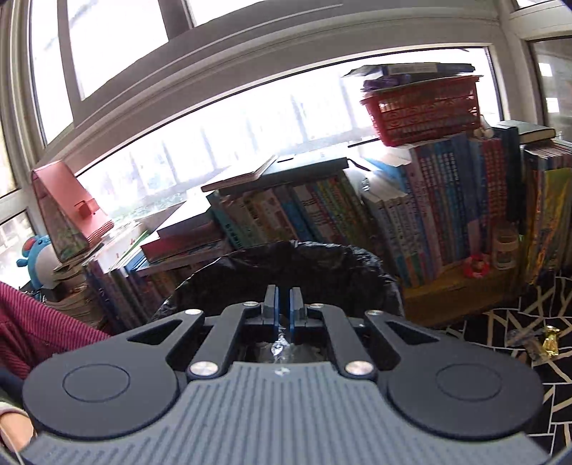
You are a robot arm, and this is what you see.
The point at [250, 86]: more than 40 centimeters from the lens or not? yes
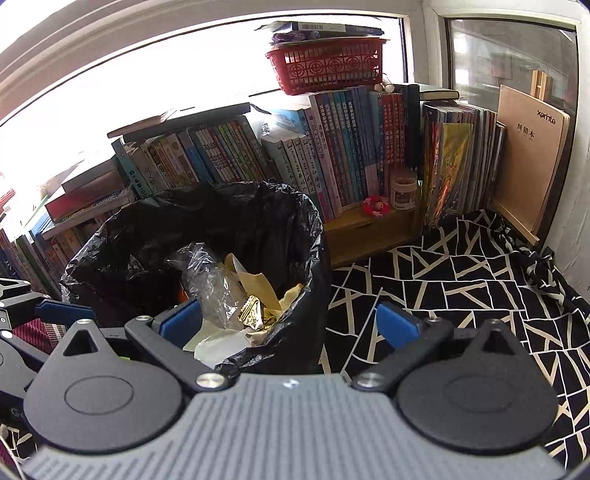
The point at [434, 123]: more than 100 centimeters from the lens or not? no
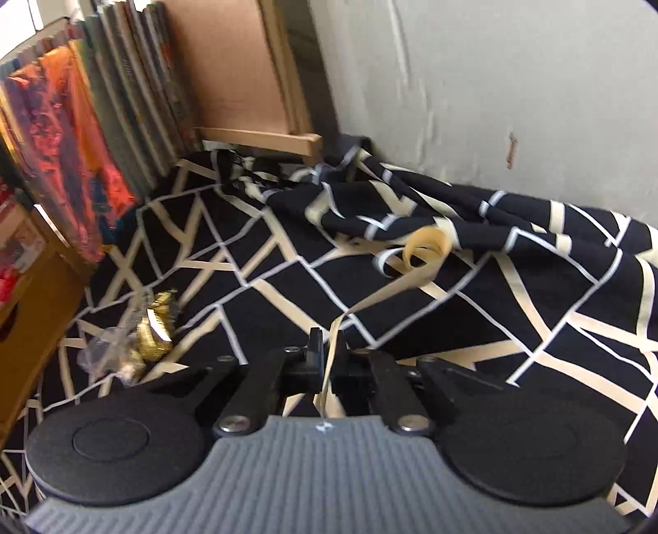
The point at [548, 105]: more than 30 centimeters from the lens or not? no
